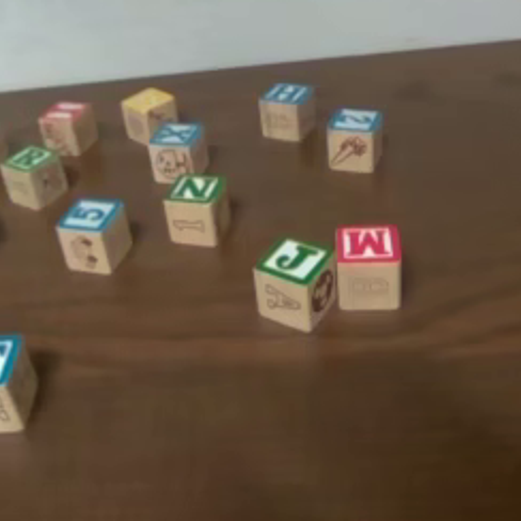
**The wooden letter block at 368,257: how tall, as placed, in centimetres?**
3.2 cm.

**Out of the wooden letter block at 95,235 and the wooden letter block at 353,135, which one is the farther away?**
The wooden letter block at 353,135.

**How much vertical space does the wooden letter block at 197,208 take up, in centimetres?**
3.1 cm.

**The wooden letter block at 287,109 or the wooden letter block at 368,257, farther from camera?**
The wooden letter block at 287,109.

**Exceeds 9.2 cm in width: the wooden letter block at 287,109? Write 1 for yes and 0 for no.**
0

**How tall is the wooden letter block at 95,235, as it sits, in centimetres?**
3.1 cm.

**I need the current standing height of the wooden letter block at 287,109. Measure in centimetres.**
2.9 cm.

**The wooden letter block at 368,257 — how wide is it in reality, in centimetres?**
2.9 cm.

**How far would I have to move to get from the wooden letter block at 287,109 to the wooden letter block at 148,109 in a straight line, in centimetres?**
10.0 cm.

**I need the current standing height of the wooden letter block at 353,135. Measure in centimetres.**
3.0 cm.

